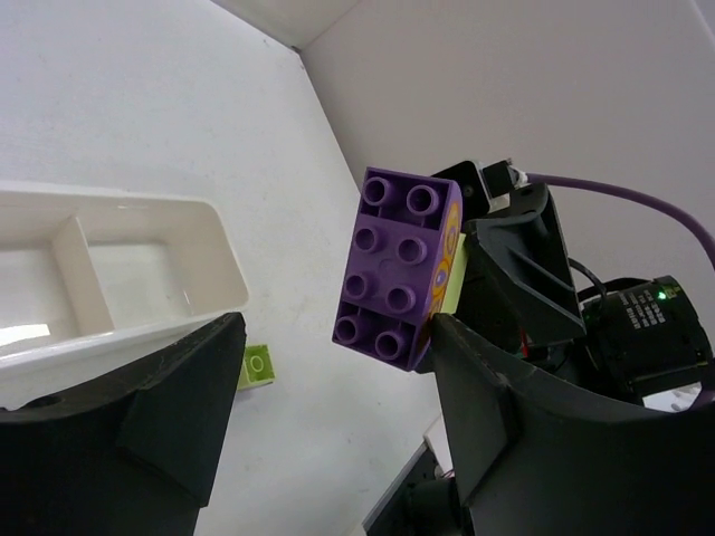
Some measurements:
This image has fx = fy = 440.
Query: If a detector's box for the purple two-by-four brick at (x=406, y=220) landed squarely on the small lime yellow-green brick at (x=257, y=367), is the box displaced to the right or left of where it belongs?
[A] right
[B] left
Result: B
Query: Pulled directly away from the camera, would the purple two-by-four brick at (x=406, y=220) lead the way ahead of the small lime yellow-green brick at (x=257, y=367)?
[A] no
[B] yes
Result: A
Query: A laser rangefinder at the camera fires one pulse that strikes both the purple two-by-four brick at (x=406, y=220) and the small lime yellow-green brick at (x=257, y=367). Does the reflection off the purple two-by-four brick at (x=406, y=220) come back earlier?
[A] yes
[B] no
Result: A
Query: Of the purple two-by-four brick at (x=406, y=220) and the small lime yellow-green brick at (x=257, y=367), how many sit further right in the photo than the small lime yellow-green brick at (x=257, y=367): none or one?
[A] one
[B] none
Result: A
